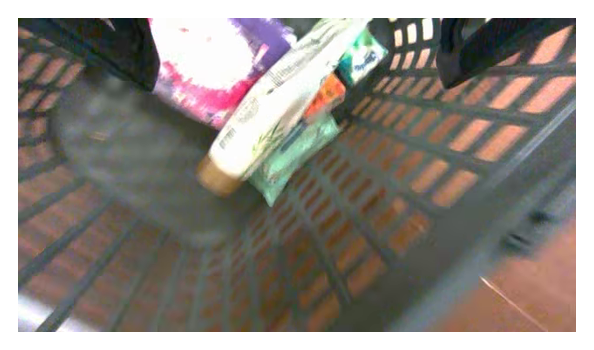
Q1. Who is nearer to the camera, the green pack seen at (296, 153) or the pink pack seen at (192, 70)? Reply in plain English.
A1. It looks like the pink pack is nearer.

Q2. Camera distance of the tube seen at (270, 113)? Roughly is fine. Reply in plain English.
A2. Estimated at 26 centimeters.

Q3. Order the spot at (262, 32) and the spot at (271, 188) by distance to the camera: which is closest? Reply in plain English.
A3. The spot at (262, 32) is closer.

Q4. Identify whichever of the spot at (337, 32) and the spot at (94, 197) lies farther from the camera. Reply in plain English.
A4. The spot at (94, 197) is further away.

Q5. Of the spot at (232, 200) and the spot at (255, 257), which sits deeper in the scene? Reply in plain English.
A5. The spot at (232, 200) is further.

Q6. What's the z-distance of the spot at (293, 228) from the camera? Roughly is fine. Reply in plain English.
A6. I'd estimate 26 centimeters.

